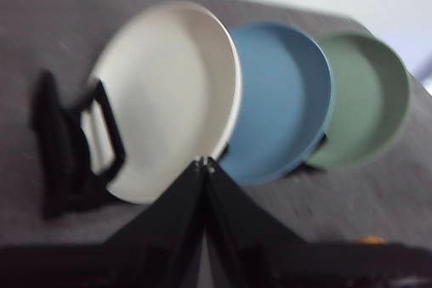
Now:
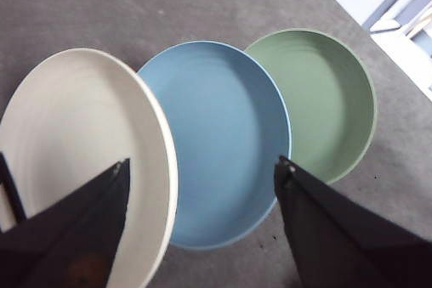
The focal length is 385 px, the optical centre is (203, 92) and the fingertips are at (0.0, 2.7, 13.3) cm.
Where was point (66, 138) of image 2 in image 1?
[150, 78]
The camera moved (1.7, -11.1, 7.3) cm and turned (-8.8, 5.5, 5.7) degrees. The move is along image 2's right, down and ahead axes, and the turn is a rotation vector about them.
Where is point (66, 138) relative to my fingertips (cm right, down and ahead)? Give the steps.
Match in image 1: (150, 78)
Lens distortion: small
With the camera's turn undone = (150, 78) rotated by (8.8, -5.5, -5.7) degrees = (106, 25)
Shift in y = 25 - 138 = -113 px
Pixels from centre = 25 - 92 = -67 px
Depth = (focal length * move down - pixels from centre * move ahead) / shift = (385 * (-11.1) - (-67) * 7.3) / (-113) = (-4273.5 - (-489.1)) / (-113) = -3784.4 / (-113) = 33.5 cm
Right of the camera = (x - centre x) * depth / focal length = (66 - 203) * 33.5 / 385 = -11.9 cm
Down from the camera = (y - centre y) * depth / focal length = (138 - 92) * 33.5 / 385 = 4.0 cm
Offset = (right, down, depth) - fingertips = (-11.9, 4.0, 33.5) - (0.0, 2.7, 13.3) = (-11.9, 1.3, 20.2) cm
If I closed now, would that point be between the fingertips? no
